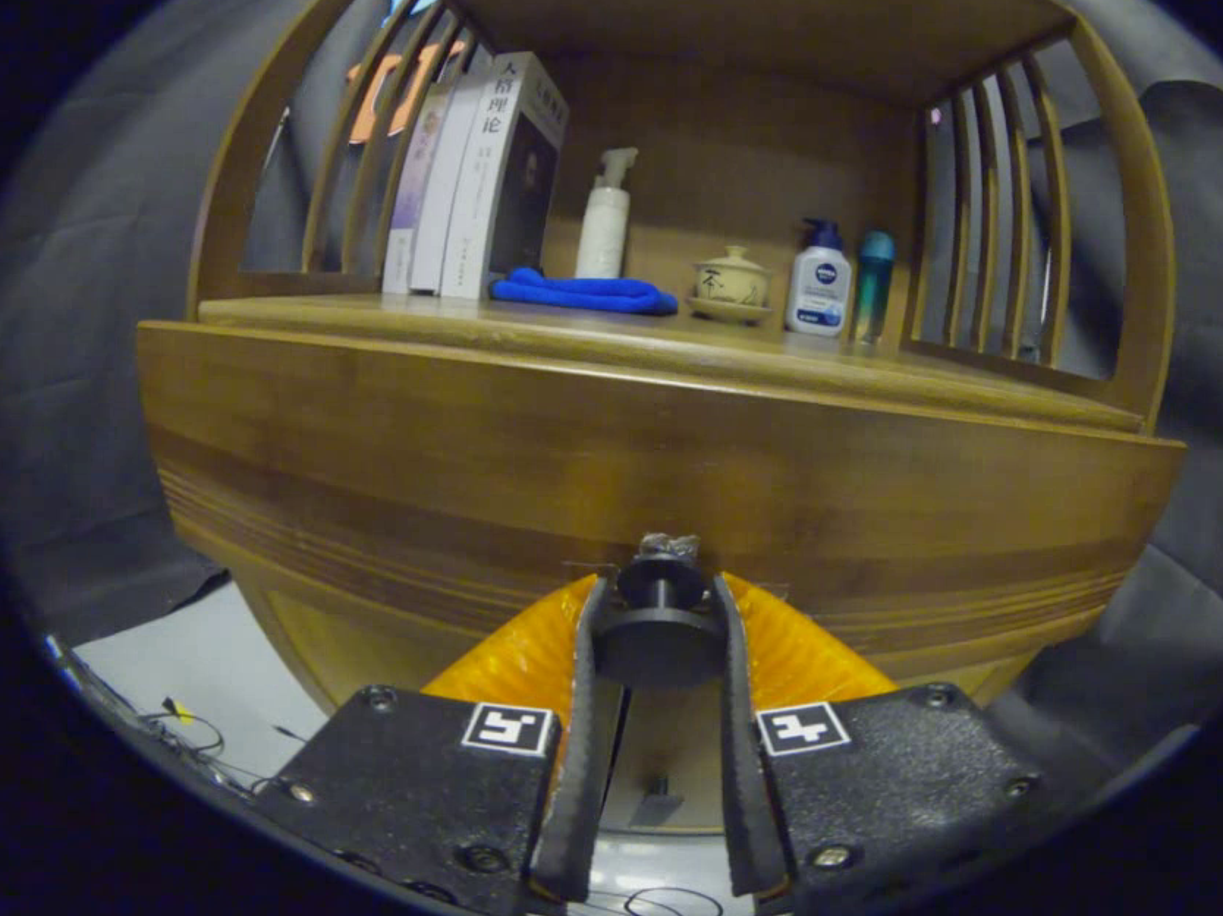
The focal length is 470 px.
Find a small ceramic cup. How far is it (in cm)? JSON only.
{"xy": [735, 283], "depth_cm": 42.6}
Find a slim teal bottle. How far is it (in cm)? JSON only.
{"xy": [879, 246], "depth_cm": 46.2}
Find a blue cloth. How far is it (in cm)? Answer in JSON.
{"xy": [599, 293], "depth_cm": 36.7}
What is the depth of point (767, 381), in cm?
16.3
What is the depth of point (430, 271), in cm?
34.1
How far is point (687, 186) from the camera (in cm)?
47.3
